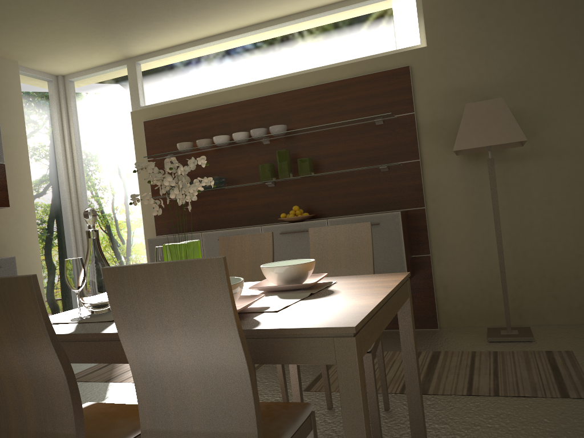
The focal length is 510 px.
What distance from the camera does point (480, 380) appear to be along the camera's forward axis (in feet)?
9.84

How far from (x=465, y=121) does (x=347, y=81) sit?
1.20 m

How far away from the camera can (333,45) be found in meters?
4.68

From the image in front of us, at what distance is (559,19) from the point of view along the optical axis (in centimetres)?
391

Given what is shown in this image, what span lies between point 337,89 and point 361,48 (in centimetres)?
45

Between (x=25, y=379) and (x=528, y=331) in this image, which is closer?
(x=25, y=379)

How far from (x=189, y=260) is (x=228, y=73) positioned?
4166 millimetres

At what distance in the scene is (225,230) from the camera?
182 inches

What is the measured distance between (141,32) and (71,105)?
1.57 m

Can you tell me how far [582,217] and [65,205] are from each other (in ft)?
16.9

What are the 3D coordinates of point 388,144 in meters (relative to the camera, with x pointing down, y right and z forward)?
(-0.65, 0.83, 4.39)

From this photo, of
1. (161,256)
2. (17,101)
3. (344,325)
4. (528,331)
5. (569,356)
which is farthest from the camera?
(17,101)

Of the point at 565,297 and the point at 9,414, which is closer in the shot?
the point at 9,414

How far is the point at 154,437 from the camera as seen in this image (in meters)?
1.40

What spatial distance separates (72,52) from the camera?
5128 mm

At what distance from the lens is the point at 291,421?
1.54 m

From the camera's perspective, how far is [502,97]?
3.68 m

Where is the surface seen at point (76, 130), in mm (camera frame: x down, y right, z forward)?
(-1015, -2479, 5824)

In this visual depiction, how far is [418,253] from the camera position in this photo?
433 cm

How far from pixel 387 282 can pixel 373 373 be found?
516mm

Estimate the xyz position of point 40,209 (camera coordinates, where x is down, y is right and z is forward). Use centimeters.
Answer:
(-11, -270, 543)

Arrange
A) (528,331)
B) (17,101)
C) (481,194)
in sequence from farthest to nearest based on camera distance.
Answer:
(17,101) → (481,194) → (528,331)

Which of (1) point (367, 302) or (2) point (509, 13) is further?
(2) point (509, 13)
